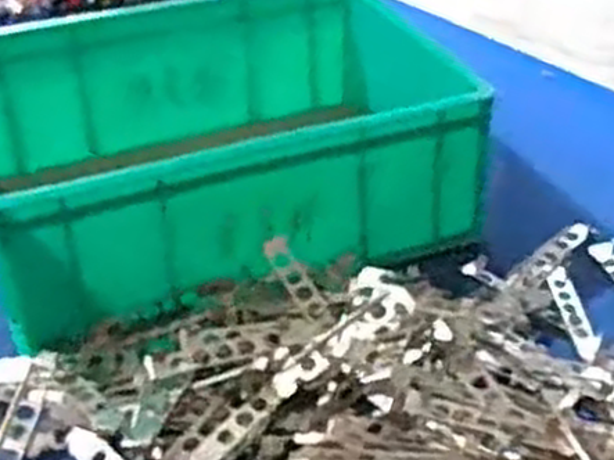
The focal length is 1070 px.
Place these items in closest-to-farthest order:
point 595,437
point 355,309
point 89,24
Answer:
point 595,437, point 355,309, point 89,24

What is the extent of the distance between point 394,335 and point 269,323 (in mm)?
94

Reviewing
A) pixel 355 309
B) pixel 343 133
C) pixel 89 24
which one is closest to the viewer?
pixel 355 309

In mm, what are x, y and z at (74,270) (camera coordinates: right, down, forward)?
(-169, 30, 808)

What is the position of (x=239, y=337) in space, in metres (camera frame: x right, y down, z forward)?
(-0.048, 0.077, 0.773)

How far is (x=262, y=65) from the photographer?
112.4 cm

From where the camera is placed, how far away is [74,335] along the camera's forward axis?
32.81 inches

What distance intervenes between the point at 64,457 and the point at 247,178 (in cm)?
24.3

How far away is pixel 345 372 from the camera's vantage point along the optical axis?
2.481 ft

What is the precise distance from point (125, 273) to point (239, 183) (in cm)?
10.9

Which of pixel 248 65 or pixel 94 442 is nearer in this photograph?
pixel 94 442

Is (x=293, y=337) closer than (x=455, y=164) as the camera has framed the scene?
Yes

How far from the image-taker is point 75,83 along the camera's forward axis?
105.3 centimetres

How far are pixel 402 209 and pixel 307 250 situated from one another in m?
0.088

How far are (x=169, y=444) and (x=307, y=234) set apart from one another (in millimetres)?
225

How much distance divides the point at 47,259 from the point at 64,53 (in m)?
0.303

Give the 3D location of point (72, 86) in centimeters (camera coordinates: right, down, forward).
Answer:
(-21.9, -13.5, 105.3)

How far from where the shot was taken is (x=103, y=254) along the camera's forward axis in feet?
2.659

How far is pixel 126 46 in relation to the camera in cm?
106.0

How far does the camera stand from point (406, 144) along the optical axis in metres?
0.875

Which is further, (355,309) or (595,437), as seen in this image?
(355,309)

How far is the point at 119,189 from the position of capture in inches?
31.16

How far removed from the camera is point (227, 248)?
85.9 centimetres
